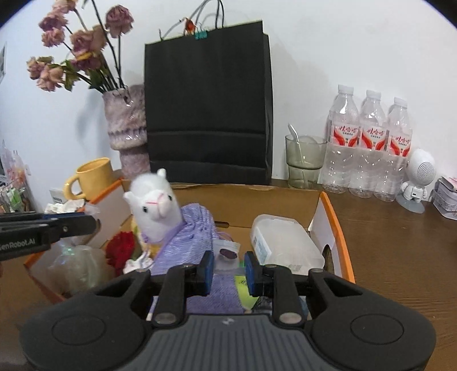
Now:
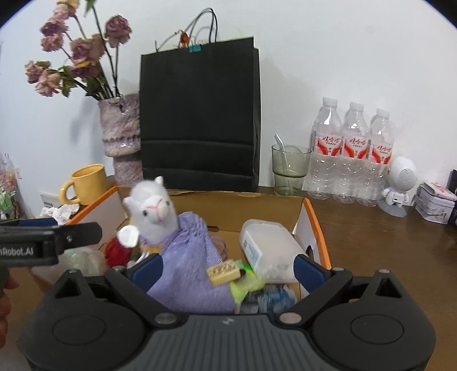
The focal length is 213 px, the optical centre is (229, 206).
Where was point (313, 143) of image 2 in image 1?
[329, 133]
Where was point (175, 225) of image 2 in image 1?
[178, 220]
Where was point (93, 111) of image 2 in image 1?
[99, 104]
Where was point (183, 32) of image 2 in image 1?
[188, 19]
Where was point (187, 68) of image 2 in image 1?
[193, 56]
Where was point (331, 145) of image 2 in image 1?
[348, 135]
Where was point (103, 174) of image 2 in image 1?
[109, 168]
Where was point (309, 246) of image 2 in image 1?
[327, 245]
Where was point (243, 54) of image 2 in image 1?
[252, 39]
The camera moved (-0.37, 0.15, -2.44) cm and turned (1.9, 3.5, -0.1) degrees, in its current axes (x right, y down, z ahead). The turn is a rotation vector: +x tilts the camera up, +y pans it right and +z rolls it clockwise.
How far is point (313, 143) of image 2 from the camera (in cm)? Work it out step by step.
Same point in image 1: (329, 133)
Lens distortion: too large to triangulate
Estimated depth ≈ 41.3 cm
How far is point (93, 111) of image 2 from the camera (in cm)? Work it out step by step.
Same point in image 1: (99, 104)
Lens distortion: too large to triangulate
Estimated depth ≈ 55.9 cm
